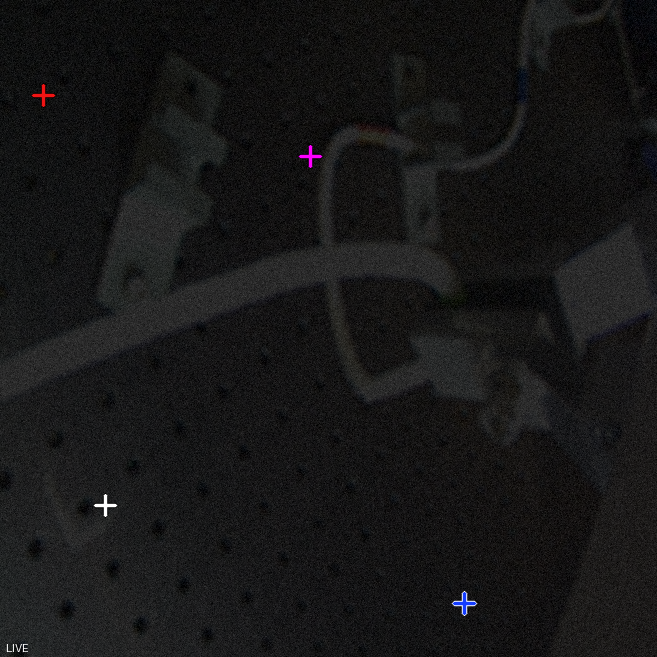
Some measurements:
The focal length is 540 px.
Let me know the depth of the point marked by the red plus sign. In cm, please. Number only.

19.1

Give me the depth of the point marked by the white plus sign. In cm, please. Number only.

20.8

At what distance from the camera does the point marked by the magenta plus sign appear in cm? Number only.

27.4

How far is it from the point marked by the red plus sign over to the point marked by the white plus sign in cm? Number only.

12.9

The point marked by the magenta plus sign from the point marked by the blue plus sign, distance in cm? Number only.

25.1

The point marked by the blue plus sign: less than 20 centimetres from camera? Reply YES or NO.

NO

